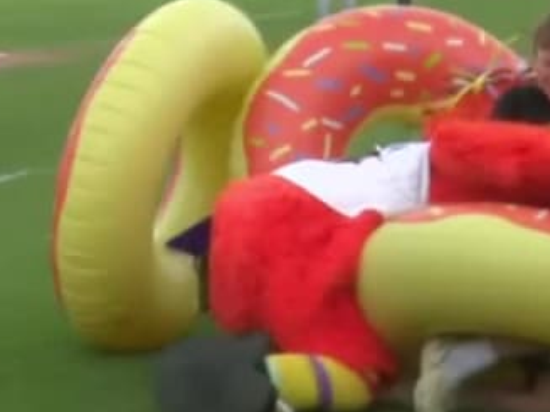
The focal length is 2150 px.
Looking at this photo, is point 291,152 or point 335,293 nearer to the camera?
point 335,293

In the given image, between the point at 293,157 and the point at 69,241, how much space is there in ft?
3.15

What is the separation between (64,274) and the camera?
745 centimetres

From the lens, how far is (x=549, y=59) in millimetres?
7062

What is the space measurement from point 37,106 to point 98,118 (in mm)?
9235

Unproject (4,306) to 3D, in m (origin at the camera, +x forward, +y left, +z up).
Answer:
(8.60, 1.09, -0.41)

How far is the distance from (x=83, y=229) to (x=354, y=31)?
151 cm

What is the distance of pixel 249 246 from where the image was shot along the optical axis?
6882 millimetres

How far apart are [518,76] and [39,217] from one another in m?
3.76

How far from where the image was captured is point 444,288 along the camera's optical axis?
20.9 ft

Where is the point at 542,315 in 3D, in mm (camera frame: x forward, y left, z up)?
(6338, -779, -318)

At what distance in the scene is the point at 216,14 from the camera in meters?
7.92

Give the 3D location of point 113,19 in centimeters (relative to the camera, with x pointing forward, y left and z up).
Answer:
(2769, 209, 241)

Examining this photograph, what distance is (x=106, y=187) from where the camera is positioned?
7247 millimetres

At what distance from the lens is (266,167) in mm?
7860

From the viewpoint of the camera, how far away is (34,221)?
10.8 metres

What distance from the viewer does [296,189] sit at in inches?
271

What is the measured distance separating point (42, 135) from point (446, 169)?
27.1 feet

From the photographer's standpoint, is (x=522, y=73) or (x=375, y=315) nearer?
(x=375, y=315)

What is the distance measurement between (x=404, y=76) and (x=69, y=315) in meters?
1.62

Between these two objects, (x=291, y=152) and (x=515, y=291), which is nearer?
(x=515, y=291)
